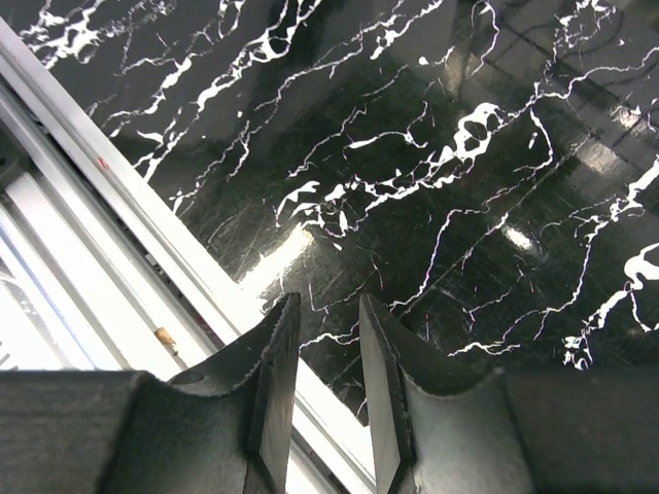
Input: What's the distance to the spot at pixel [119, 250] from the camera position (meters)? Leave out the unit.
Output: 0.277
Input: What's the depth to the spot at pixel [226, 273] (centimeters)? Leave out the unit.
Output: 26.4
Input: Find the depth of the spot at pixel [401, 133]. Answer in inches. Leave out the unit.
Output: 10.5
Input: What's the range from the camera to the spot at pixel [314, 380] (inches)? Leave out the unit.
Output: 9.6
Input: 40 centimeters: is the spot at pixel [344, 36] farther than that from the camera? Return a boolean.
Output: False
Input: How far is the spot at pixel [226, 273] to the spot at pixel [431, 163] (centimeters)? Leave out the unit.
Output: 15.2
